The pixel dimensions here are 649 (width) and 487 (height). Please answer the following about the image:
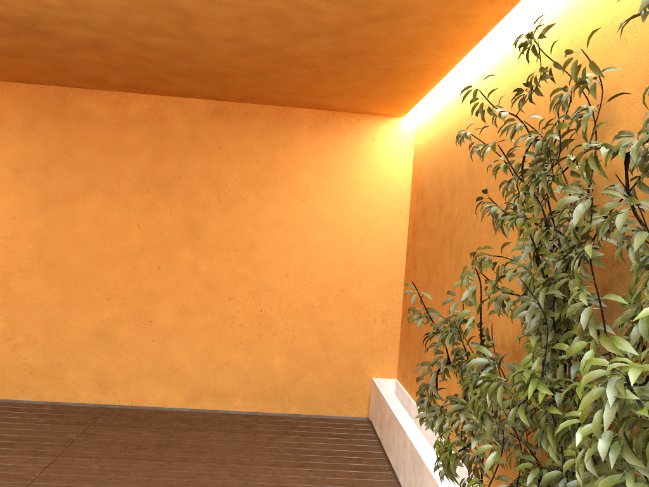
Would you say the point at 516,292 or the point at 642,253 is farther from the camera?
the point at 516,292

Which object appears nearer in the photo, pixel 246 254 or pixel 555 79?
pixel 555 79

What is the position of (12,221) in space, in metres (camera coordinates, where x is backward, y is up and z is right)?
(-5.32, 0.21, -2.96)

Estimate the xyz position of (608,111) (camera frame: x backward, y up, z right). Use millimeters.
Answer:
(-2186, 514, 1103)

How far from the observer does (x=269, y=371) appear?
217 inches

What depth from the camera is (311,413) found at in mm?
5549

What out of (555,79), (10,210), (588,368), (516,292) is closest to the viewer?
(588,368)

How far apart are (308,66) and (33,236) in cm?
316

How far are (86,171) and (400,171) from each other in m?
3.04

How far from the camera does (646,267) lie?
5.14ft

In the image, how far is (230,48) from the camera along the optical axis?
3.87 meters

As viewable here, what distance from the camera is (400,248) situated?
5.59 m

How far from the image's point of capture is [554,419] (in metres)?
1.73

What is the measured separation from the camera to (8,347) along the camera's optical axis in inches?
210

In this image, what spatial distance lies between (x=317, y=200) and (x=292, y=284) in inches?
33.8

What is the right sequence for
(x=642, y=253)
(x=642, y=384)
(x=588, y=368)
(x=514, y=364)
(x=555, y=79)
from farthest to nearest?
(x=555, y=79) → (x=514, y=364) → (x=642, y=253) → (x=588, y=368) → (x=642, y=384)

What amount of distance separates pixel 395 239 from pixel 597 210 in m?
3.40

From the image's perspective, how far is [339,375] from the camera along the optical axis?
5561mm

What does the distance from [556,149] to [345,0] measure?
5.44 ft

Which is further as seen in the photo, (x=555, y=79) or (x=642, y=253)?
(x=555, y=79)

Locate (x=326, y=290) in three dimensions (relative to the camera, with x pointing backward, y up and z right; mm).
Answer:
(-5542, -466, 16)

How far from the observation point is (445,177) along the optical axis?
438 cm

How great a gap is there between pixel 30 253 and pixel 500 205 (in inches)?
172
